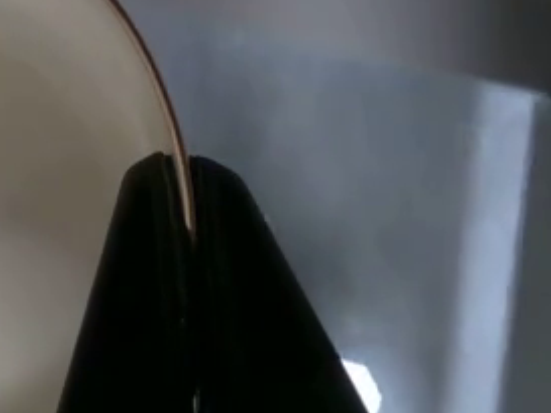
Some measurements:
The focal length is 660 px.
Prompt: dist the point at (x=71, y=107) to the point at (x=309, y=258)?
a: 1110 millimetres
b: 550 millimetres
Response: b

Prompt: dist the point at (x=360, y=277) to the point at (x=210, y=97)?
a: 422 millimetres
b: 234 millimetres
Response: b

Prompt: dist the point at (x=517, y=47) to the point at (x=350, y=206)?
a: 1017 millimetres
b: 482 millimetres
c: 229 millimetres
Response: c

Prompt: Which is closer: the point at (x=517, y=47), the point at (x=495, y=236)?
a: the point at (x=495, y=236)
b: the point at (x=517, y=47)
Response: b

